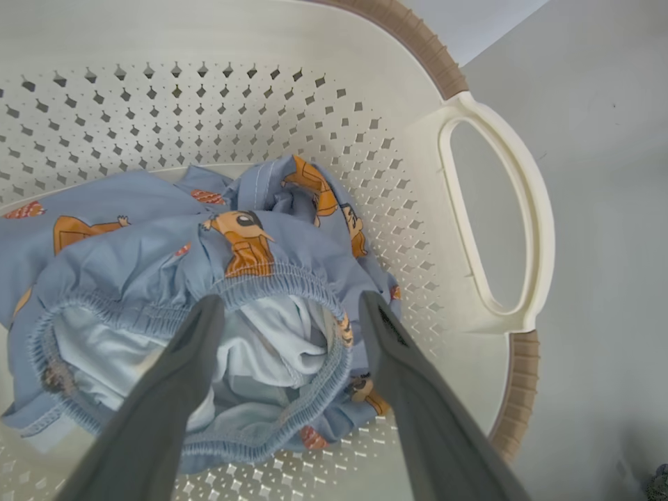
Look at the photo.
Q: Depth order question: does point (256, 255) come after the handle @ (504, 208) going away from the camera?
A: no
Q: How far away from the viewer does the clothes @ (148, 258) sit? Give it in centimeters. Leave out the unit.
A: 15.8
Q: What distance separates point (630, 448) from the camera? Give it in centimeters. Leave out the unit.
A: 43.2
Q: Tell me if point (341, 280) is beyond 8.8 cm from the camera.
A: yes
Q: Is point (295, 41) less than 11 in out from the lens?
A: yes
